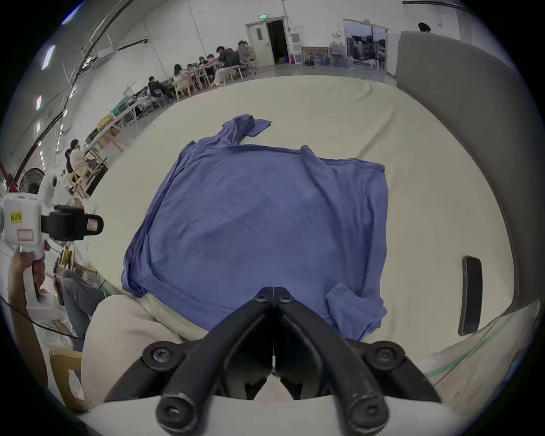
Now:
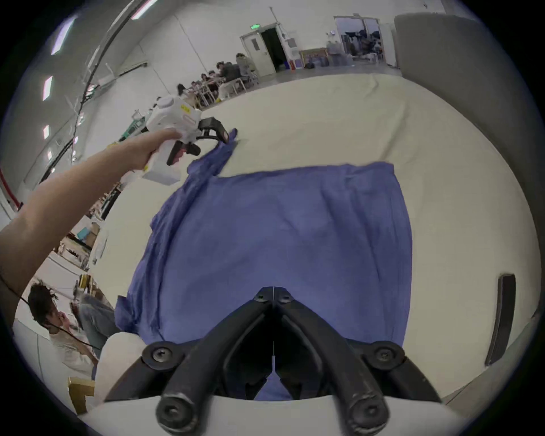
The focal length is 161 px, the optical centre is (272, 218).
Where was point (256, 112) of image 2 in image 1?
[255, 101]
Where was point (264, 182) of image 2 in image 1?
[260, 161]
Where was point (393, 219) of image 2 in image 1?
[365, 198]
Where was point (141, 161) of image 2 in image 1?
moved
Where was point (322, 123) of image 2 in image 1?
[314, 118]
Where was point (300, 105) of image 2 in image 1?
[296, 100]
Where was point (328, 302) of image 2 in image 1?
[311, 254]
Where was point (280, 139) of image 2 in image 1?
[275, 127]
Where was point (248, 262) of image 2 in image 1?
[245, 222]
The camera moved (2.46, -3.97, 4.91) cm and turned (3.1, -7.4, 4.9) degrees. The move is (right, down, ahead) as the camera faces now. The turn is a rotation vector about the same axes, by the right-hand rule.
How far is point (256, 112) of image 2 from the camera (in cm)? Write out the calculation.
Same point in image 1: (255, 101)
Lens distortion: too large to triangulate
Estimated depth ≈ 59.5 cm
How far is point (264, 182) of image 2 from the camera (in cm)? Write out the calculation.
Same point in image 1: (260, 161)
Lens distortion: small
Without the rotation = (260, 161) rotated by (-3.1, 7.4, -4.9) degrees = (276, 171)
Disparity in x = 276 − 264 = 12 px
Pixels from centre = 276 − 272 = 4 px
Depth = (focal length × move right − pixels from centre × move ahead) / disparity = (161 × 2.46 − 4 × 4.91) / 12 = (396.06 − 19.64) / 12 = 376.42 / 12 = 31.4 cm
